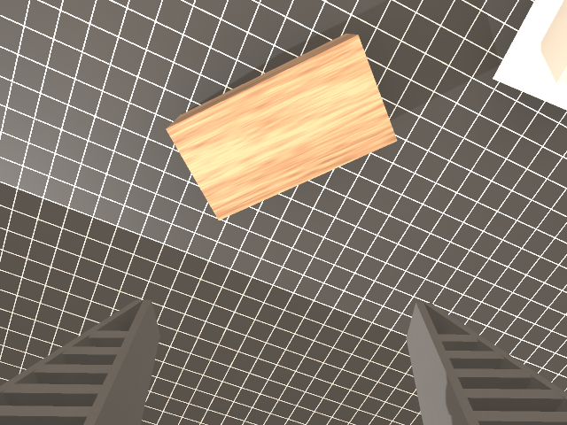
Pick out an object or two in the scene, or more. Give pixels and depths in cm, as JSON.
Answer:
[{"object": "block", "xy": [284, 127], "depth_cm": 14.9}]

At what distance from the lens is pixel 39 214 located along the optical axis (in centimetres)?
18.6

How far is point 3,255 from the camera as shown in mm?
194

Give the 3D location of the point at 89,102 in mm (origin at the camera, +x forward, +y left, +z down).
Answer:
(169, 74, -42)

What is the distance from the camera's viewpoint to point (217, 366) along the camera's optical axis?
221mm

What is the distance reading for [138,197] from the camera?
0.18 meters

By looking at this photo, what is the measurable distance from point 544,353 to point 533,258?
5.8cm

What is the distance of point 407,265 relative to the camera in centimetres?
20.0

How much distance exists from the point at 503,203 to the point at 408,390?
0.11 m

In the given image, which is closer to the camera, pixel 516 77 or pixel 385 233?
pixel 516 77

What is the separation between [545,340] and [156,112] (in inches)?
8.40

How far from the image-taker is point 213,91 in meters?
0.17

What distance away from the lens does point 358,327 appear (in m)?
0.21

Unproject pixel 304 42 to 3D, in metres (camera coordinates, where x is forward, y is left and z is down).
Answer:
(0.162, -0.008, -0.063)

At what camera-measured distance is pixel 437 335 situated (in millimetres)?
90

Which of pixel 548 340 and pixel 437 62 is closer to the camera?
pixel 437 62

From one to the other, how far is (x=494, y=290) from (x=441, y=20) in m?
0.12

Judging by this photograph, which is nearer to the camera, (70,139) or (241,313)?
(70,139)
